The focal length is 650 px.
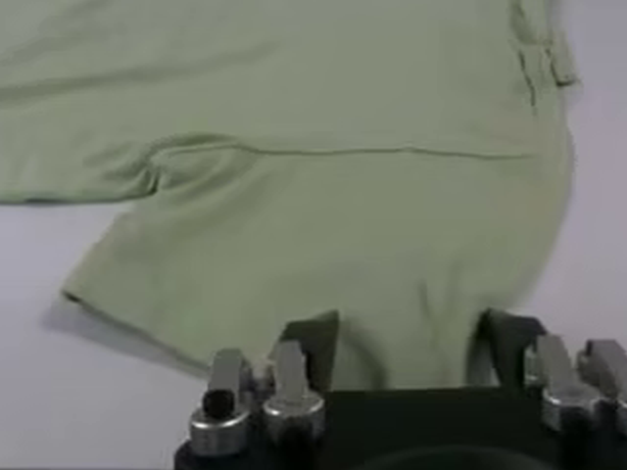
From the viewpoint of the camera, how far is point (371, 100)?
1.367 feet

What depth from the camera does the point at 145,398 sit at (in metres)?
0.262

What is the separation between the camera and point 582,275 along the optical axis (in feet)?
0.957

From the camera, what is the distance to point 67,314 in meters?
0.298

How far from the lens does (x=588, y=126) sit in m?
0.386

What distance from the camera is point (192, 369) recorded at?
27.0cm

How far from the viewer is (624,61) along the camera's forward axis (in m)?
0.452

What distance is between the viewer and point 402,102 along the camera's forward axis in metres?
0.413

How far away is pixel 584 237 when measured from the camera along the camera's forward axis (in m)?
0.311
